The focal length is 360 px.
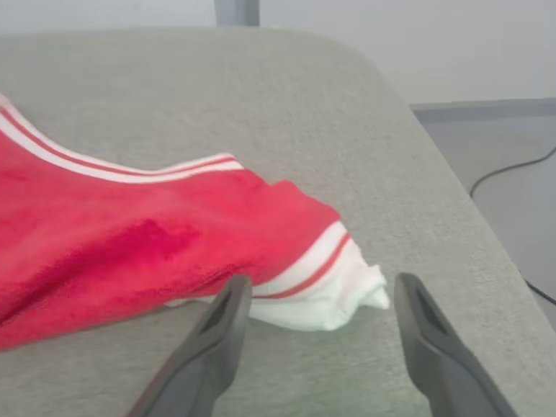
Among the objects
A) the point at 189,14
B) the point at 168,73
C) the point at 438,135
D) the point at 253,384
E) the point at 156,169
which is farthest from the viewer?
the point at 438,135

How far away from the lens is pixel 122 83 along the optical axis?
291 millimetres

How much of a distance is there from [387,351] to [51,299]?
155 millimetres

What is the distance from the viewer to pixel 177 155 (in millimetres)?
242

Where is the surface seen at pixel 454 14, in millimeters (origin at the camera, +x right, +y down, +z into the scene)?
(327, -362, 636)

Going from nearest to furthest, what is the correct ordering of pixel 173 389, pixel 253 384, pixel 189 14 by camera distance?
pixel 173 389, pixel 253 384, pixel 189 14

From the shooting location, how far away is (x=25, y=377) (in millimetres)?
156

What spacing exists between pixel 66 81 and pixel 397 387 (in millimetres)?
313

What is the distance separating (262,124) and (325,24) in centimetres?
42.2

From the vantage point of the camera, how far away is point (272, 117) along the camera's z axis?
0.278 m

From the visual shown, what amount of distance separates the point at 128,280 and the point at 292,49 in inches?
11.16

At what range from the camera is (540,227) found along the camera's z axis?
2.442 feet

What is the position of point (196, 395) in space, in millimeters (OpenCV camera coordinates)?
(-16, 37, 71)

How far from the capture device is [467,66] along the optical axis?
728mm

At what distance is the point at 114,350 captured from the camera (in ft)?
0.537

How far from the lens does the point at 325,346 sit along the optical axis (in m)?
0.171

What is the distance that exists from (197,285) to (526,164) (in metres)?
0.986

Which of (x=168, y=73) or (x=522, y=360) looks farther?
(x=168, y=73)

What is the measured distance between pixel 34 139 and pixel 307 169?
6.59 inches

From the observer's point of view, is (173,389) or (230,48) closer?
(173,389)

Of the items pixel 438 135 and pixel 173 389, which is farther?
pixel 438 135

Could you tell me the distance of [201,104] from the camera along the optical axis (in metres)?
0.281

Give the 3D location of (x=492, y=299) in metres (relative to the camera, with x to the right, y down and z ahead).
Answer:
(0.125, 0.054, 0.195)
